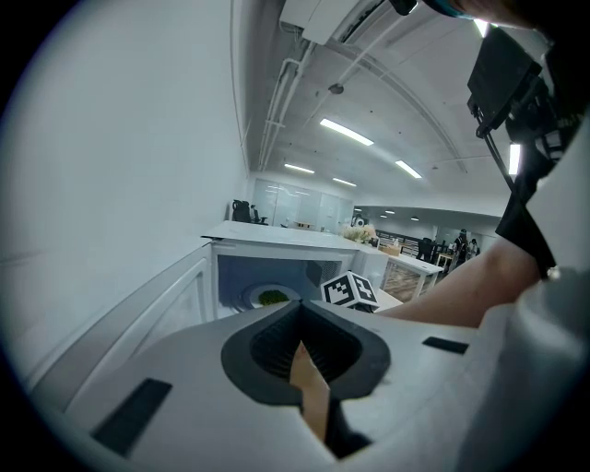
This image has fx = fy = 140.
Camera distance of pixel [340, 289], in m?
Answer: Depth: 0.232 m.
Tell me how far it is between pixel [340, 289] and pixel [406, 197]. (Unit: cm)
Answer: About 600.1 cm apart.
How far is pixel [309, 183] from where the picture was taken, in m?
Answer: About 5.361 m from the camera.
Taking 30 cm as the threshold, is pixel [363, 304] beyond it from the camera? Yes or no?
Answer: No
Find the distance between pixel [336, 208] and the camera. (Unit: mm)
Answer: Estimated at 5740 mm.
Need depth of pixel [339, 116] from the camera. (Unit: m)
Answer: I'd say 2.632 m.
